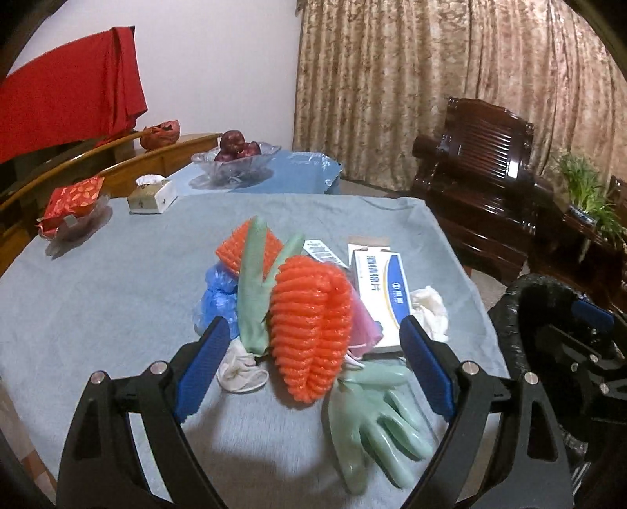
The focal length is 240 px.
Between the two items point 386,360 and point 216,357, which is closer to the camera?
point 216,357

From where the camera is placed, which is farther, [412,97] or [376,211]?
[412,97]

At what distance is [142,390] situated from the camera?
51 millimetres

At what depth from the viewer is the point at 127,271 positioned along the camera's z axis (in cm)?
30.7

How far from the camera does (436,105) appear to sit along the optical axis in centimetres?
145.4

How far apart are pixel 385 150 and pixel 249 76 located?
1.384 metres

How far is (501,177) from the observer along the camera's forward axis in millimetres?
1232

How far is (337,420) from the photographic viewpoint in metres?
0.153

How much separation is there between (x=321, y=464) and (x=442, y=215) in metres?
1.276

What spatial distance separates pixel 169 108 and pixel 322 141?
149.9 cm

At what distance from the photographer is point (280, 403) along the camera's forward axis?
179mm

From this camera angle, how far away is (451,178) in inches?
56.53

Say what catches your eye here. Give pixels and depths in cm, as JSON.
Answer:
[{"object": "grey-blue tablecloth", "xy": [117, 282], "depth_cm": 28.4}]

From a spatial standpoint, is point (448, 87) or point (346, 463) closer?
point (346, 463)

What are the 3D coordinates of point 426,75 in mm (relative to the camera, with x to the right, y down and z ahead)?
(892, -1467, 1385)

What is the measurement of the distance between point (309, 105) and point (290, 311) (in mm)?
2525

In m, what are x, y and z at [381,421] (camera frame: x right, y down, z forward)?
(0.050, 0.128, 0.150)

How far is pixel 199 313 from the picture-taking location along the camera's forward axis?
0.225 metres
